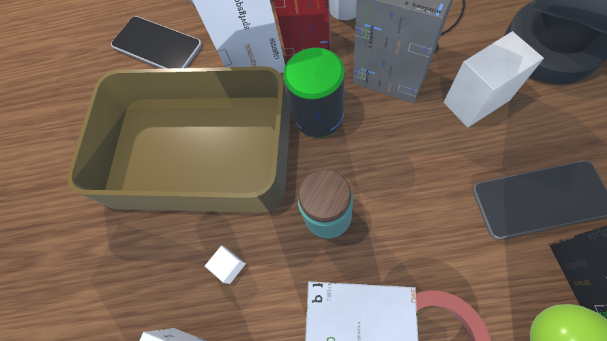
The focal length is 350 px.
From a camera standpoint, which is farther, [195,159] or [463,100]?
[195,159]

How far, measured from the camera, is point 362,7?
0.399m

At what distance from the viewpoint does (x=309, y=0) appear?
44.7cm

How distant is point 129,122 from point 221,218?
225mm

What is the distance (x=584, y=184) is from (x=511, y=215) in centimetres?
10.1

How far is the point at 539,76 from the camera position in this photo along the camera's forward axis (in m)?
0.496

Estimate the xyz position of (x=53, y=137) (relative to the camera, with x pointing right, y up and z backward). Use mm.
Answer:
(-396, 52, -561)

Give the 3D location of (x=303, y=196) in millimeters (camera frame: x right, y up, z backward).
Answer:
(0, -28, -378)

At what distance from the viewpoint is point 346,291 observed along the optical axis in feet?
0.818

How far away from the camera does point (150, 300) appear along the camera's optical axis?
454 millimetres

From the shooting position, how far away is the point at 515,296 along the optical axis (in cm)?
41.2

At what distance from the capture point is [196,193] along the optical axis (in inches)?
16.68

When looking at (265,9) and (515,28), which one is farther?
(515,28)

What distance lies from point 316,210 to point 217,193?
0.128 metres

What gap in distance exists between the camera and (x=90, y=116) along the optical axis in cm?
48.3

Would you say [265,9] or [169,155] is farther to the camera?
[169,155]

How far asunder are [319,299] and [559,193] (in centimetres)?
36.9

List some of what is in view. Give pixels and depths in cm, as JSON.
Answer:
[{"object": "can", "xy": [316, 91], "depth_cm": 41.2}, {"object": "bin", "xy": [185, 140], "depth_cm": 53.1}, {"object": "jar", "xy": [326, 203], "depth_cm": 37.3}, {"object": "phone", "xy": [156, 44], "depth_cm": 59.9}]
